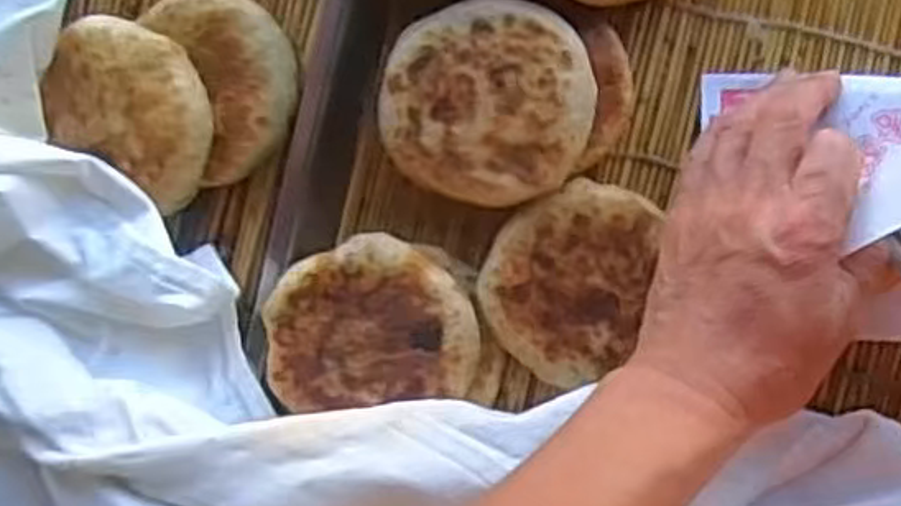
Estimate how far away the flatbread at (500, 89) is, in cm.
49.5
